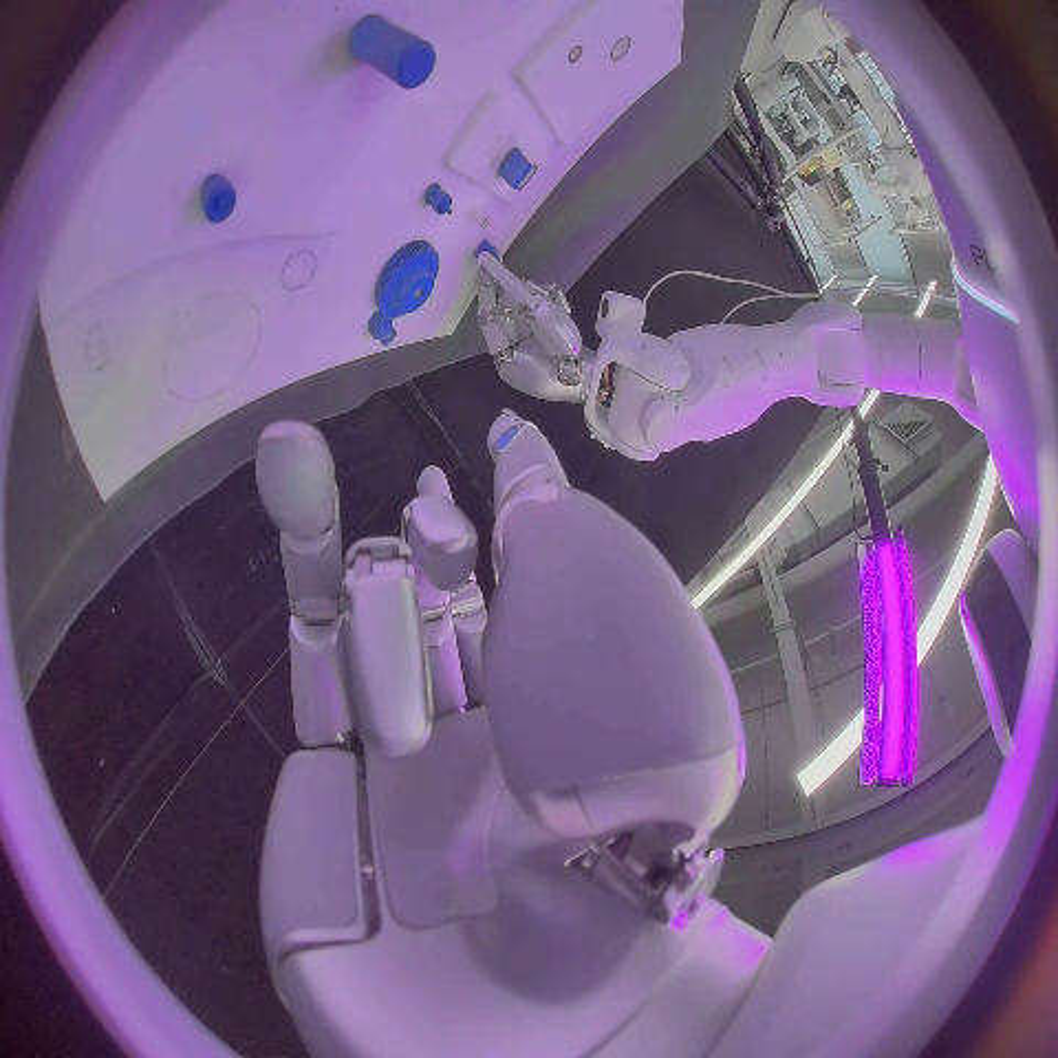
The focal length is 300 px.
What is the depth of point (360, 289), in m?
0.178
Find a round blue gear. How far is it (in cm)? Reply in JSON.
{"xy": [408, 276], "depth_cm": 19.0}
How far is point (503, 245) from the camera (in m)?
0.281
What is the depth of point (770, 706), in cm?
194.5
